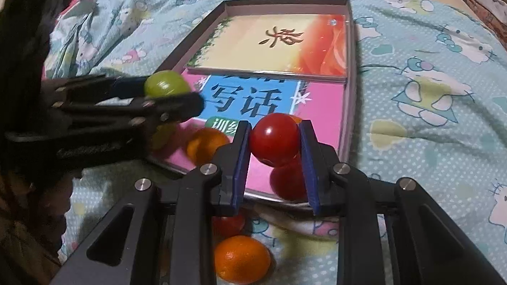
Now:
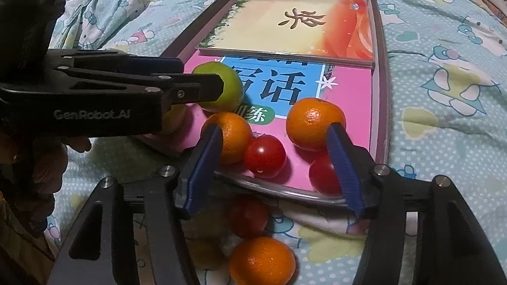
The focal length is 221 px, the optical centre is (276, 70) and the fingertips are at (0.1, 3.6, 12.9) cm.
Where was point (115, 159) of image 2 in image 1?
[116, 177]
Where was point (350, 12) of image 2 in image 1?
[328, 28]
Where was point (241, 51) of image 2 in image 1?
[224, 69]
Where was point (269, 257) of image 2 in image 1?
[245, 252]
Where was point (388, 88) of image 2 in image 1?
[357, 102]
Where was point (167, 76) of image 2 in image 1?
[152, 102]
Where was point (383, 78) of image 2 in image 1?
[352, 92]
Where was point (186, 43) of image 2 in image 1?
[175, 62]
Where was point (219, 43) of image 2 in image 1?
[204, 62]
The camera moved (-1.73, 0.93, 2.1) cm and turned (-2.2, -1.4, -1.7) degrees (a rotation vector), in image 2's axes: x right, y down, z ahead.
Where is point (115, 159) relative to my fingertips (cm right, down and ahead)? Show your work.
Same point in image 1: (116, 177)
Lens distortion: too large to triangulate
Depth by eye ≈ 14.7 cm
Right of the camera ≈ -14.5 cm
Down from the camera ≈ 8.1 cm
Offset = (right, down, depth) - fingertips = (-14.5, 8.1, 14.7) - (0.1, 3.6, 12.9) = (-14.6, 4.5, 1.8) cm
Would the fingertips close on that exact spot? no
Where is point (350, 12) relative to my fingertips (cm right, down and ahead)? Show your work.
Same point in image 1: (328, 28)
Lens distortion: too large to triangulate
Depth by eye ≈ 27.2 cm
Right of the camera ≈ 9.8 cm
Down from the camera ≈ -7.6 cm
Offset = (right, down, depth) - fingertips = (9.8, -7.6, 27.2) - (0.1, 3.6, 12.9) = (9.7, -11.2, 14.3) cm
Would the fingertips close on that exact spot? no
